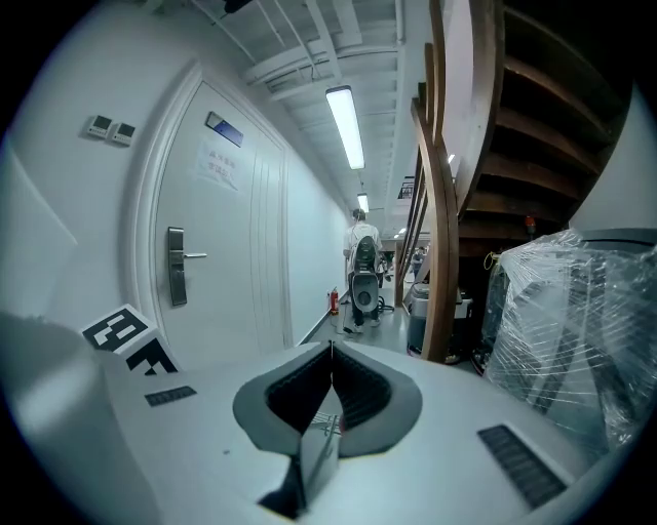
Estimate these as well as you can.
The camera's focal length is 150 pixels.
[INFO] range to the spot at 392,154: 230 cm
[INFO] the spot at 341,211 vs the spot at 322,171 nearer camera: The spot at 322,171
[INFO] the spot at 396,291 depth (from camera): 336 cm
[INFO] nearer of the spot at 220,172 and the spot at 441,260: The spot at 220,172
